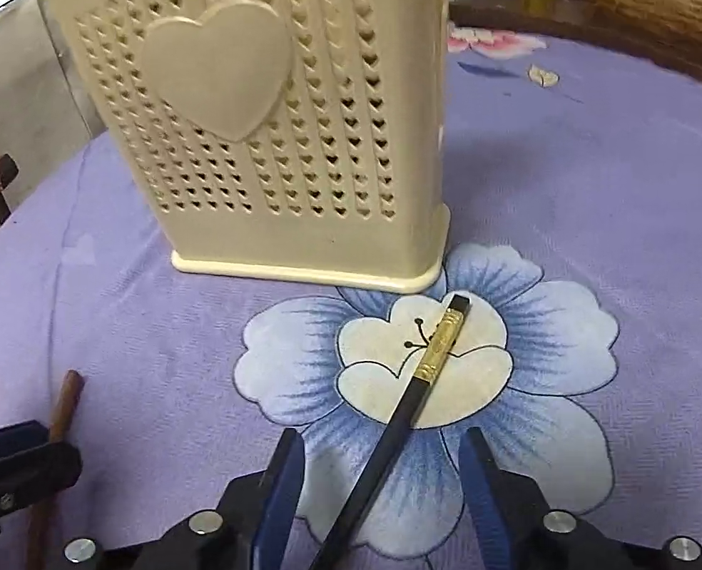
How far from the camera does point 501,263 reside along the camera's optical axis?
0.591 ft

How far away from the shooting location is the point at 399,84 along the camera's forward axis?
0.380 ft

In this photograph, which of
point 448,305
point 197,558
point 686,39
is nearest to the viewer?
point 197,558

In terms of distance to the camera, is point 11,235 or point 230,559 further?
point 11,235

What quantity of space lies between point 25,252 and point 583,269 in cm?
35.5

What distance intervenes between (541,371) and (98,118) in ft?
3.276

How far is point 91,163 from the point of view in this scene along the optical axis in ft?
1.115

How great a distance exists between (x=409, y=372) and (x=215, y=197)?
103mm

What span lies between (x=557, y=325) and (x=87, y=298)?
0.748 feet

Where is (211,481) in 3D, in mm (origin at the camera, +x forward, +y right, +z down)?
(131, -48, 65)

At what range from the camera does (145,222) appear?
24.7 cm

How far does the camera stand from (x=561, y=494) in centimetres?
11.0

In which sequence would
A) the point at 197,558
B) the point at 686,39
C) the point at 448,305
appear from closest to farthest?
the point at 197,558 < the point at 448,305 < the point at 686,39

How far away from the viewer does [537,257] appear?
18.0 centimetres

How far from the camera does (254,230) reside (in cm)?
17.8

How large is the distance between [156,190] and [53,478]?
124 millimetres

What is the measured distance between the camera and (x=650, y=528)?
9.4 cm

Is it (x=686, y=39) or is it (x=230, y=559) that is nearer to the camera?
(x=230, y=559)

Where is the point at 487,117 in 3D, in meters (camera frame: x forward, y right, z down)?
(0.283, 0.093, -0.119)

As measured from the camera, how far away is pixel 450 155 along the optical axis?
0.818 feet

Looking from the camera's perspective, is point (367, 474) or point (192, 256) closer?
point (367, 474)

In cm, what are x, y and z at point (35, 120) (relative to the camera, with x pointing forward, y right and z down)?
(69.5, -66.0, -35.8)
